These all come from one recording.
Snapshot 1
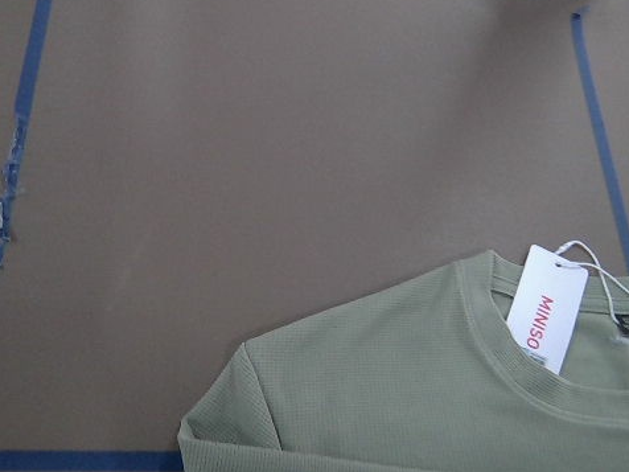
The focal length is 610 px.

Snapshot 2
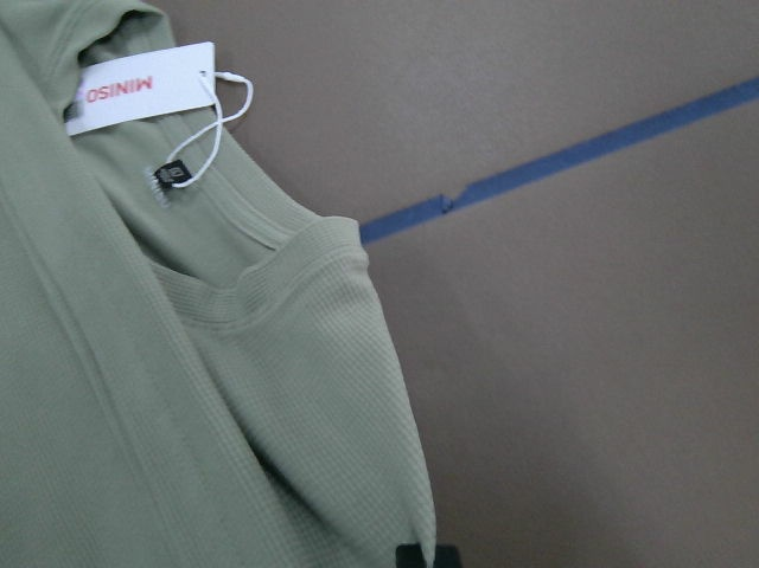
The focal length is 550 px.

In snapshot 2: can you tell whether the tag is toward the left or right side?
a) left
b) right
a)

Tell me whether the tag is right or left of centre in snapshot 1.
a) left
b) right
b)

